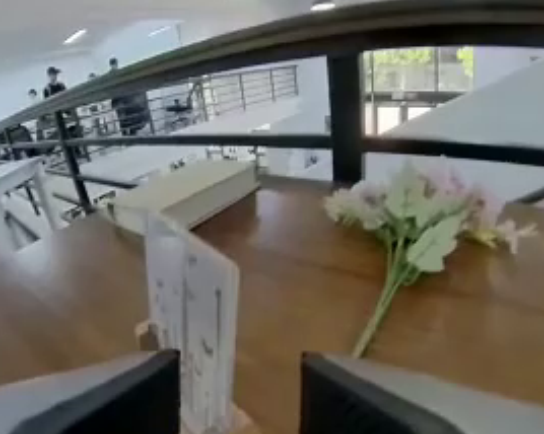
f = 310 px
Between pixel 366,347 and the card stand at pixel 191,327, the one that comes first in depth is the card stand at pixel 191,327.
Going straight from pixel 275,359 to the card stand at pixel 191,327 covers 11.5 cm.
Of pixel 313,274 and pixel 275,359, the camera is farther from pixel 313,274.
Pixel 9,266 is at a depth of 39.2 cm.
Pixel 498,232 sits 29.8 cm from the camera.
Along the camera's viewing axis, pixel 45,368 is 22.5 cm out.
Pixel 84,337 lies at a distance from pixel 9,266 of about 27.3 cm.
